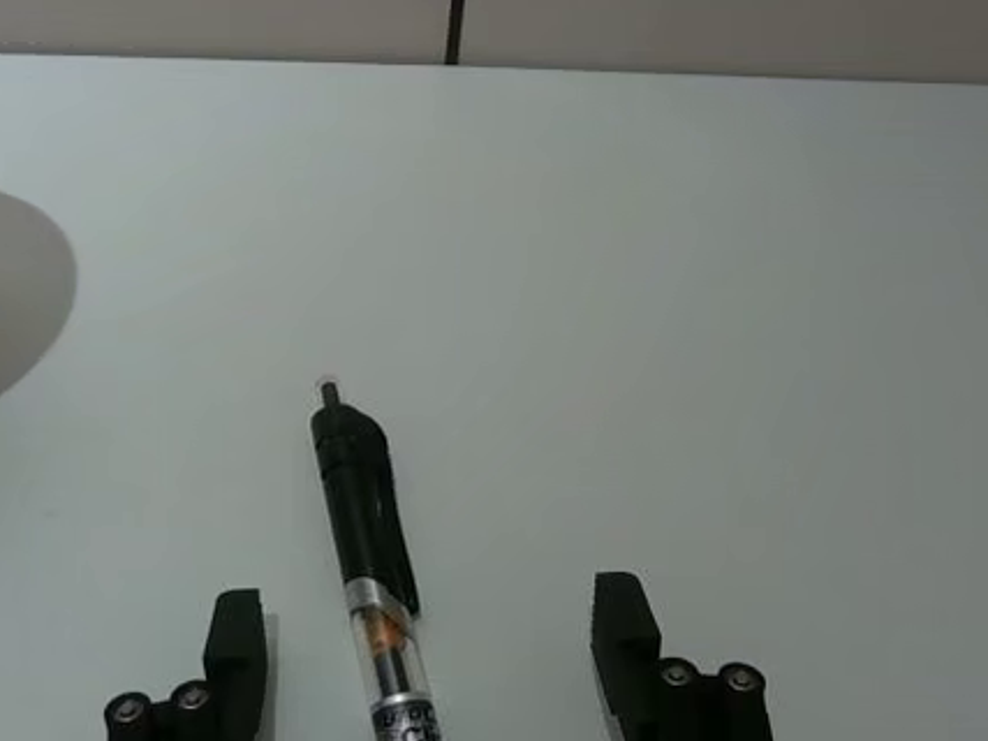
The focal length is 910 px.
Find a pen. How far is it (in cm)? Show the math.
Position in the image: (380, 591)
Edge pixels: (346, 596), (412, 583)
Size in the image = √((412 - 346)² + (596 - 583)²) = 67 px
Actual size ≈ 1.4 cm
Depth = focal length × actual size / size in the image = 910 × 1.4 / 67 = 19.0 cm
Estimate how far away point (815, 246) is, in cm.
26.2
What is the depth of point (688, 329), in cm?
24.1
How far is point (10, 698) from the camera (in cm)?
17.7
